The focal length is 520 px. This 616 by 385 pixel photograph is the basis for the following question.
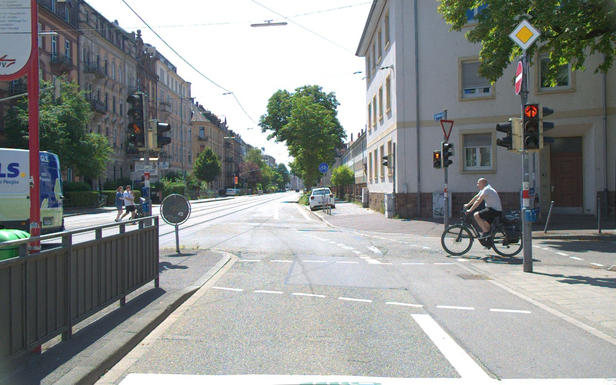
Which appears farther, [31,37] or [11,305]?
[31,37]

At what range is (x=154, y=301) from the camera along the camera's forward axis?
21.4 ft

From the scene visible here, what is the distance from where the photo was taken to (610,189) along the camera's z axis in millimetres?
19994

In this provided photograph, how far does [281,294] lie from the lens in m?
7.66

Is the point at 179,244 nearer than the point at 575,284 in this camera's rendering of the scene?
No

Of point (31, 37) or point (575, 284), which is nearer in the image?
point (31, 37)

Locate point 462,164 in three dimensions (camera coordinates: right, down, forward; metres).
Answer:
(6.45, -1.04, 22.42)

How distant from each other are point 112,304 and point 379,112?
80.7 ft

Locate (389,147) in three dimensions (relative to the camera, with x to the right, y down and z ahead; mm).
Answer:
(3810, -2001, 25954)

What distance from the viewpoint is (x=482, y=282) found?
886 cm

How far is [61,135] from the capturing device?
3484 centimetres

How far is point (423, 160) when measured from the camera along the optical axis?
75.5ft

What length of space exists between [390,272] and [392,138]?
15.3 metres

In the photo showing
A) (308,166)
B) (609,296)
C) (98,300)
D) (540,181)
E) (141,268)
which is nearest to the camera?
(98,300)

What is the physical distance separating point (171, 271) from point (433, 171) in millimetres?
15744

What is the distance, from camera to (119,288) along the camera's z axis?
19.9 feet

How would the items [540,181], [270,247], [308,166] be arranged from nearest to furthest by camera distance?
1. [270,247]
2. [540,181]
3. [308,166]

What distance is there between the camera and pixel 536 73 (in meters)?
21.1

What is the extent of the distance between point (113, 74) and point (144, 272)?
57.8m

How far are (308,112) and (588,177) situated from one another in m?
35.1

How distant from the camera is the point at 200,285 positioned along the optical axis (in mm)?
8234

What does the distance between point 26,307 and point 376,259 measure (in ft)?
27.4

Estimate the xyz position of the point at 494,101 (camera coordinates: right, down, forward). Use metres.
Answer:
(7.66, -3.51, 21.82)
